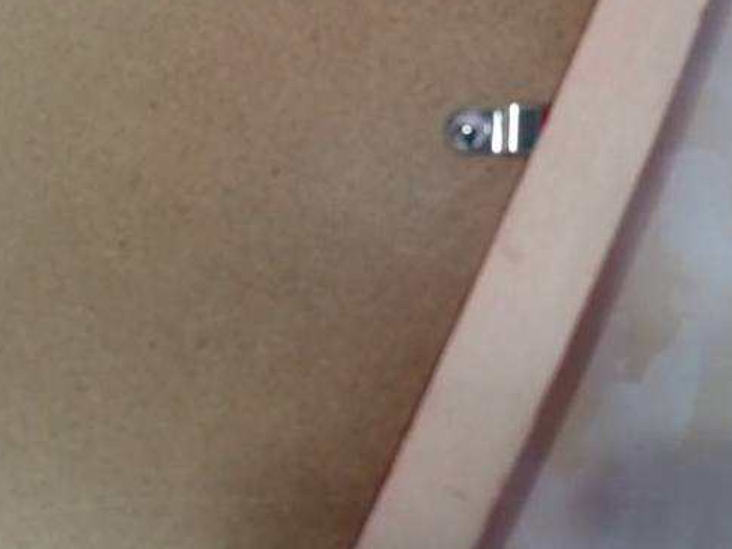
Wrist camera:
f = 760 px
Input: What depth would a depth sensor at the camera report for the point at [119, 44]?
[A] 13.6 centimetres [B] 26.5 centimetres
Output: [A] 13.6 centimetres
Input: From this vantage point, how far off is the point at [398, 462]?
[A] 7.6 centimetres [B] 28.5 centimetres [C] 18.3 centimetres [D] 11.8 centimetres
Output: [D] 11.8 centimetres
Input: Say the depth of the point at [39, 416].
[A] 96.3 centimetres [B] 49.4 centimetres [C] 13.0 centimetres [D] 25.4 centimetres
Output: [C] 13.0 centimetres
Input: how far is the point at [582, 396] from the point at [386, 365] in real life
[A] 1.6 centimetres [B] 3.1 centimetres [C] 0.4 centimetres [D] 0.8 centimetres
Output: [B] 3.1 centimetres
Input: I want to know how far the point at [230, 216] is from the camera.
[A] 3.7 centimetres [B] 6.9 centimetres [C] 12.8 centimetres
Output: [C] 12.8 centimetres
